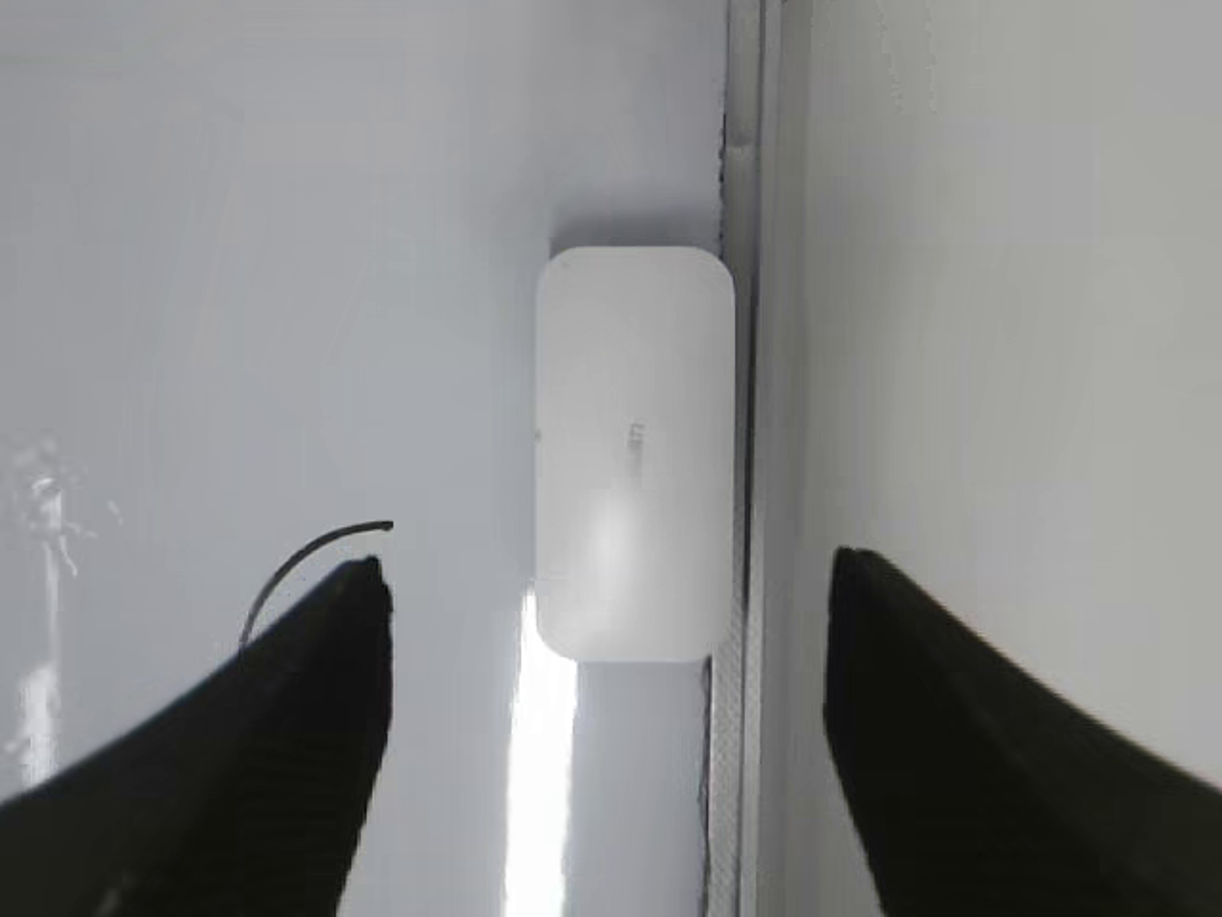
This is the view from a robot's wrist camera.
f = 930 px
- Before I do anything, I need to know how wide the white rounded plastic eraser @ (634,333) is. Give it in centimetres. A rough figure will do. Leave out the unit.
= 6
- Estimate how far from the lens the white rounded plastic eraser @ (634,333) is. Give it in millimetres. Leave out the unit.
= 291
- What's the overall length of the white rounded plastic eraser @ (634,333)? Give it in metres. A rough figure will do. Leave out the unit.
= 0.13
